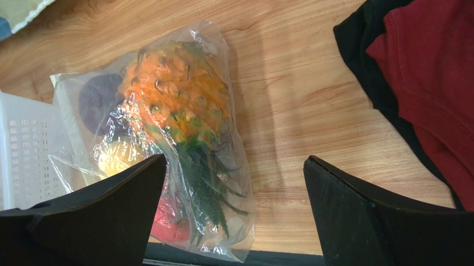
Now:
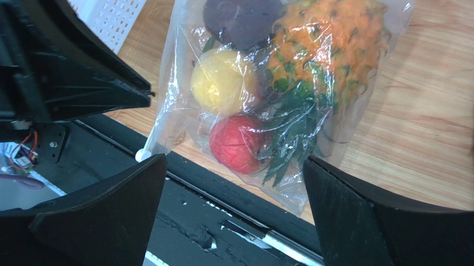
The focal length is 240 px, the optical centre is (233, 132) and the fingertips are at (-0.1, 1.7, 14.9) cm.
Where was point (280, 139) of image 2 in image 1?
[187, 193]
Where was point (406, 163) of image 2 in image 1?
[325, 146]
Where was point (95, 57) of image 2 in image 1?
out of view
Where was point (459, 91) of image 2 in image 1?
[322, 54]
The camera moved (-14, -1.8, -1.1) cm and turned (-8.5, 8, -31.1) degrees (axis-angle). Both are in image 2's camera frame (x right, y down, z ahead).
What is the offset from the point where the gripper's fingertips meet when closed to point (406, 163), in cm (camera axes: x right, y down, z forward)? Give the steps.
Same point in image 1: (325, 146)
Lens distortion: small
Corrected for the turn = (325, 146) rotated by (8.5, -8, 31.1) degrees = (279, 147)
Disparity in x = 279 - 406 = -127 px
Pixels from centre = 279 - 233 = 46 px
Depth = (focal length × move right - pixels from centre × move ahead) / disparity = (240 × (-14) - 46 × (-1.1)) / (-127) = (-3360 - (-50.6)) / (-127) = -3309.4 / (-127) = 26.1 cm
Right of the camera ≈ 19.1 cm
Down from the camera ≈ 3.5 cm
Offset = (right, down, depth) - fingertips = (19.1, 3.5, 26.1) - (-0.1, 1.7, 14.9) = (19.2, 1.8, 11.2) cm
Between the fingers? no
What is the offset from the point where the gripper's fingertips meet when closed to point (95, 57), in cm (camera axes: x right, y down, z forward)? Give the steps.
Same point in image 1: out of view, so can't triangulate
Estimated depth ≈ 19.0 cm
Right of the camera ≈ -11.1 cm
Down from the camera ≈ -6.0 cm
Offset = (right, down, depth) - fingertips = (-11.1, -6.0, 19.0) - (-0.1, 1.7, 14.9) = (-11.0, -7.7, 4.1) cm
Between the fingers? no
